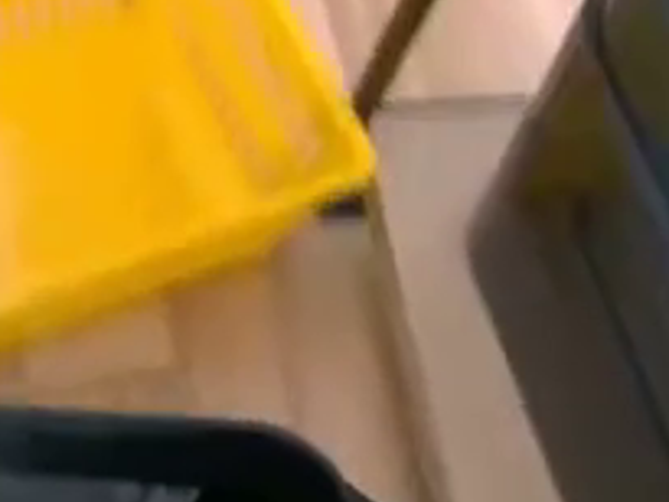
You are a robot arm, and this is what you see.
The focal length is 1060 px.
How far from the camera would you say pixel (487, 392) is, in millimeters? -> Approximately 257 mm.
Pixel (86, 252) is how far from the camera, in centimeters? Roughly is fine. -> Its depth is about 29 cm.
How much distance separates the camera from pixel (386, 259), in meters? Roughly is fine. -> 0.28 m, roughly.
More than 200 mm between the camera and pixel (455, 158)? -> yes
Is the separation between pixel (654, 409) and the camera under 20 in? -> yes
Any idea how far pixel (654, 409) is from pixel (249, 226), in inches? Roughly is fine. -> I'd say 4 in.
